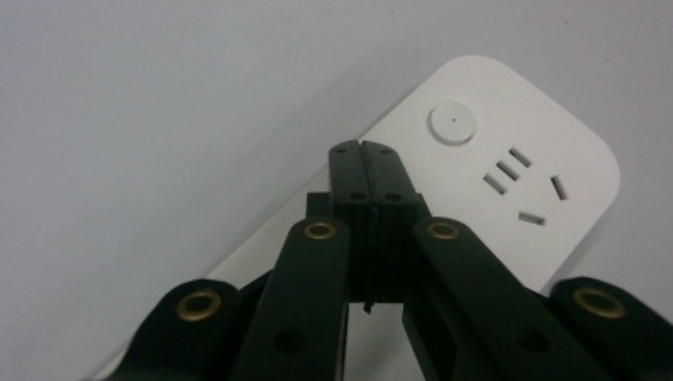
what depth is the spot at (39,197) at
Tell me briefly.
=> Close to 14.3cm.
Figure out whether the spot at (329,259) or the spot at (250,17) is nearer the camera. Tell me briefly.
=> The spot at (329,259) is nearer the lens.
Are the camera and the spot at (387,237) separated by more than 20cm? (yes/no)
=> No.
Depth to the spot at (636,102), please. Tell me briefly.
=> It's roughly 15.8cm from the lens.
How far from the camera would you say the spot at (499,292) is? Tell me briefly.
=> Somewhere near 6.0cm.
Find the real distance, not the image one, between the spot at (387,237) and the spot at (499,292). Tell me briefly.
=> Best guess: 2.8cm.
